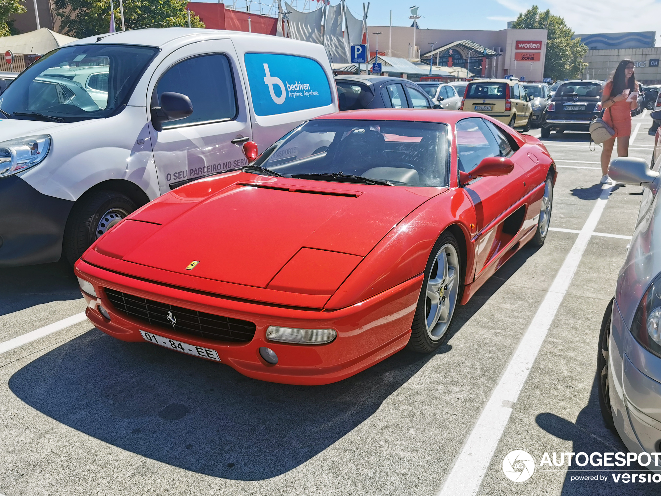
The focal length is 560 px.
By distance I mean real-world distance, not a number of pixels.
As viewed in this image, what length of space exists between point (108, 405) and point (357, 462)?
121 centimetres

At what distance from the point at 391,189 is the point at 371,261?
842 mm

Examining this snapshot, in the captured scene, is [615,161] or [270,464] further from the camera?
[615,161]

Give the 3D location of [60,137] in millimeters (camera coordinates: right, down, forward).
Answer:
(-1905, -782, 3964)

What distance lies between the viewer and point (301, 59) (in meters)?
6.01

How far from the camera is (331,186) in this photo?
335 cm

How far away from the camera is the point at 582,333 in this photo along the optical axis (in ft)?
11.4

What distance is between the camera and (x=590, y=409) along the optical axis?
8.67ft

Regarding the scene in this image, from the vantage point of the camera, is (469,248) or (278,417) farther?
(469,248)

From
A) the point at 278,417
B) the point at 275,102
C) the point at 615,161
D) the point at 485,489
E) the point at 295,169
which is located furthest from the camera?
the point at 275,102

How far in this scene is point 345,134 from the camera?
393 cm

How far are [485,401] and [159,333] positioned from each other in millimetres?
1587

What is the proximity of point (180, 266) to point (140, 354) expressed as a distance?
0.81m

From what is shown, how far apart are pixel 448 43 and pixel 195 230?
83.3 m

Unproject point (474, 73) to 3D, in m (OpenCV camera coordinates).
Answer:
(19.90, -24.07, 77.60)

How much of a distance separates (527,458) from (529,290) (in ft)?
6.93

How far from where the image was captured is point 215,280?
2523 millimetres

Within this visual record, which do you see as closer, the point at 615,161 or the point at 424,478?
the point at 424,478

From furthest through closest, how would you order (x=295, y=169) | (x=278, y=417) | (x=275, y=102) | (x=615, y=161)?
(x=275, y=102) > (x=295, y=169) > (x=615, y=161) > (x=278, y=417)

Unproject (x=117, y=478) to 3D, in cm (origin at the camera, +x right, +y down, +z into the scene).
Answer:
(-82, 88, 216)

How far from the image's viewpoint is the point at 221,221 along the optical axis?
117 inches

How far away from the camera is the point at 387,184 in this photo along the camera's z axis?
3378 mm

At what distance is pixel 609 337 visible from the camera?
232 cm
